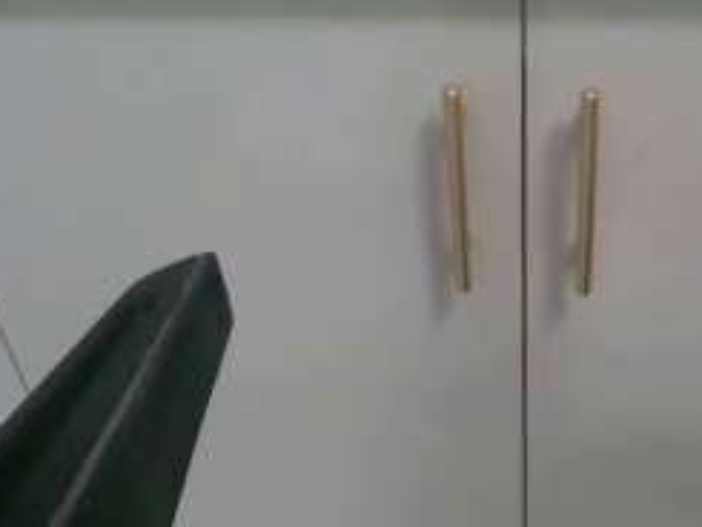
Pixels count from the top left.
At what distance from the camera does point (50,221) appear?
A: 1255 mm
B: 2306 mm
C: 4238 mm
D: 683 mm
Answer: D: 683 mm
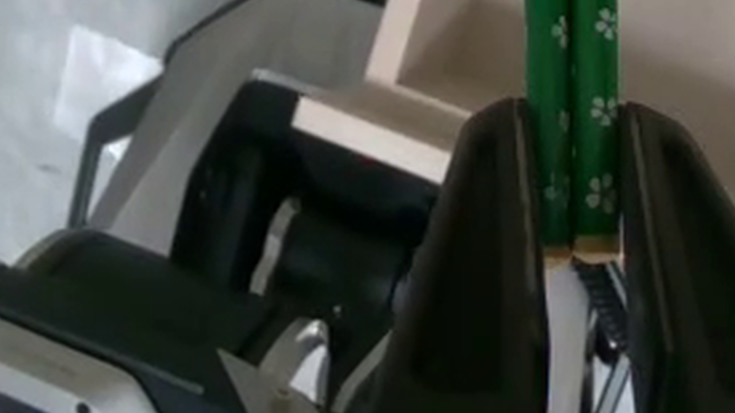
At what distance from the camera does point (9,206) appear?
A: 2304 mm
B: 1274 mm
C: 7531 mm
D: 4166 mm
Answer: B: 1274 mm
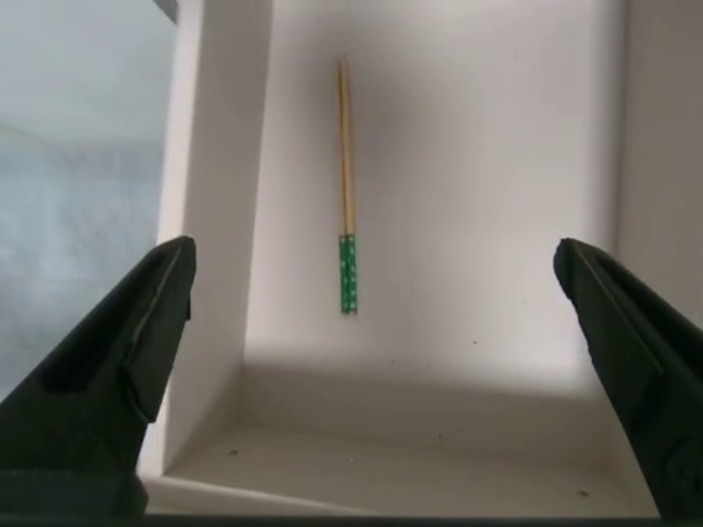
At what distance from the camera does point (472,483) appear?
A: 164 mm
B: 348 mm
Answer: B: 348 mm
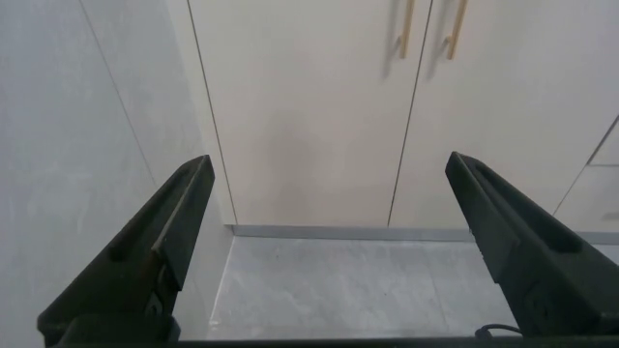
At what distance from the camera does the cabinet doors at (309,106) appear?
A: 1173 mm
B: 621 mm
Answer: B: 621 mm
